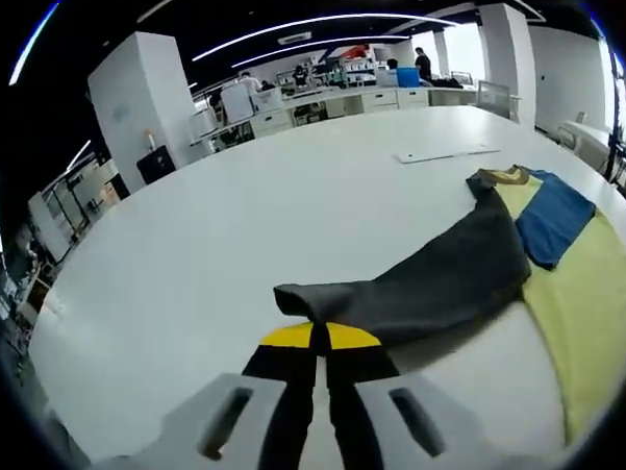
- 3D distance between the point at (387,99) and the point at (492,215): 228.5 cm
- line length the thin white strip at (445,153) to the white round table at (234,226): 46.8 cm
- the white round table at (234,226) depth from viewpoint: 37.2 cm
